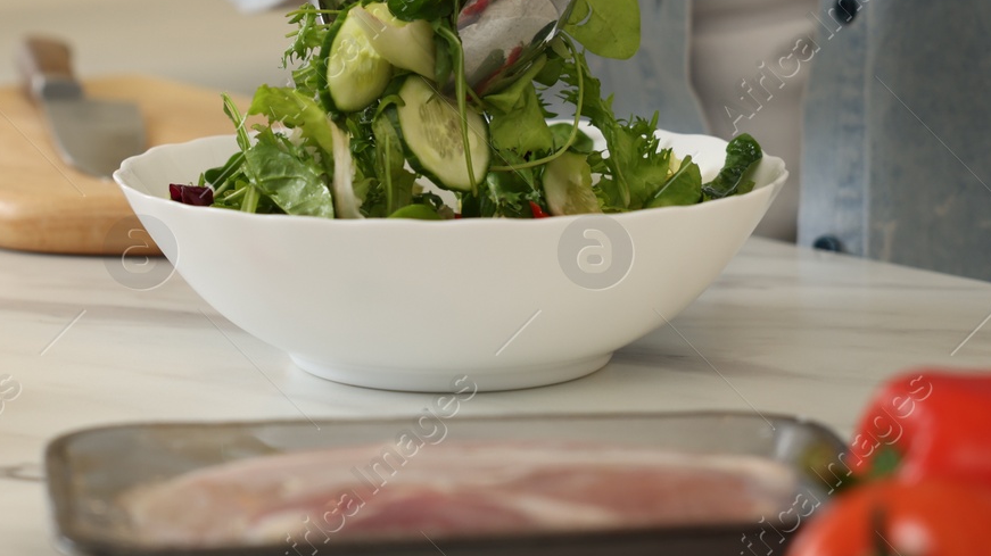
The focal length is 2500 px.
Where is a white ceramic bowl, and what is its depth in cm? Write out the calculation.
Location: (444, 274)
Opposite edges: (176, 268), (711, 280)
Size in the image = sqrt((711 - 176)^2 + (280 - 268)^2) = 535 px
Actual size: about 19.3 cm
Distance = focal length * actual size / size in the image = 2500 * 19.3 / 535 = 90.2 cm
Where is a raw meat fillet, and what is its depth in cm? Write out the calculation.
Location: (453, 492)
Opposite edges: (125, 504), (792, 482)
Size in the image = sqrt((792 - 125)^2 + (504 - 482)^2) = 667 px
Actual size: about 20.2 cm
Distance = focal length * actual size / size in the image = 2500 * 20.2 / 667 = 75.7 cm
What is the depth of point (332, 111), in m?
0.94
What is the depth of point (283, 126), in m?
0.96
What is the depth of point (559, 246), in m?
0.88
